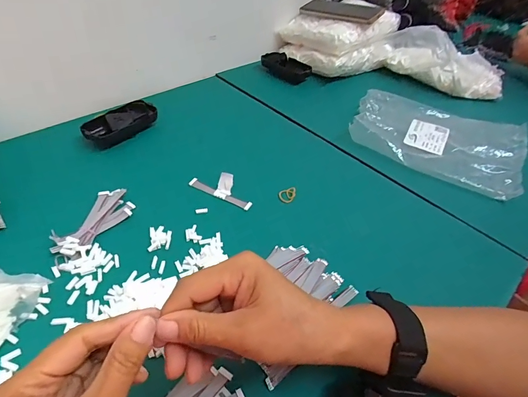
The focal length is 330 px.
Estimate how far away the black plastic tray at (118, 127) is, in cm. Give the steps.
Edge pixels: (87, 140), (156, 107)
Real size ≈ 11.6 cm
Size in the image = √((156 - 87)² + (140 - 107)²) = 76 px
Distance from the camera = focal length · real size / size in the image = 330 · 11.6 / 76 = 50.4 cm
